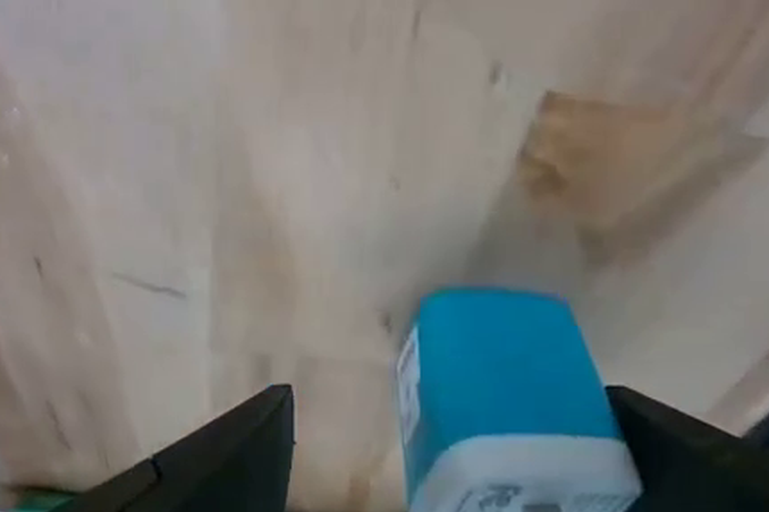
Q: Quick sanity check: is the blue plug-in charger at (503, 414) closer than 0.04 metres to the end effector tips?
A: Yes
